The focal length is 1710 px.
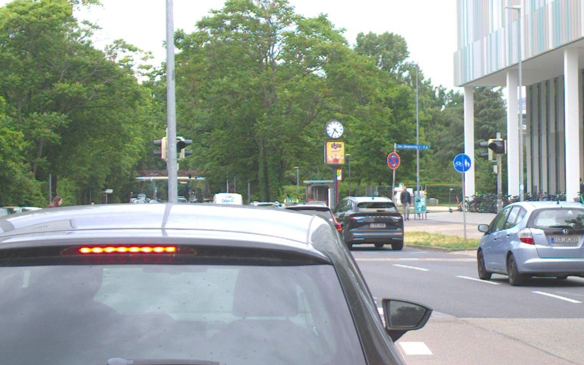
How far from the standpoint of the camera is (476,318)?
21.1 meters

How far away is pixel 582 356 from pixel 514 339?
1.94 meters

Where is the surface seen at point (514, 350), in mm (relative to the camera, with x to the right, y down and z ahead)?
(2186, 1634, 16705)

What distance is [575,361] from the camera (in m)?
15.6

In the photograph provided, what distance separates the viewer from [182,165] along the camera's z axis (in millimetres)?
42172

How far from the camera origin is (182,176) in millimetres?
42085

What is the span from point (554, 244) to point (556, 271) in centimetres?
47

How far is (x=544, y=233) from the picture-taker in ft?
94.9

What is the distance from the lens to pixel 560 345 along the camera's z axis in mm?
17207

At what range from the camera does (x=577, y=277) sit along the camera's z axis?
29.2m

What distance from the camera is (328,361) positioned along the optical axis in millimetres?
4433

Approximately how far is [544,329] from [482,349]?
8.99 feet

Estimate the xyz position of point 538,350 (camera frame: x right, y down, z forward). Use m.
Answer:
(2.42, 1.64, 16.70)

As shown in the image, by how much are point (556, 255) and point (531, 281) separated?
752mm

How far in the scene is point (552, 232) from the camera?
28907 mm

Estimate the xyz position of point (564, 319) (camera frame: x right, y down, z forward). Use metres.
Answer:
(3.41, 1.70, 21.23)
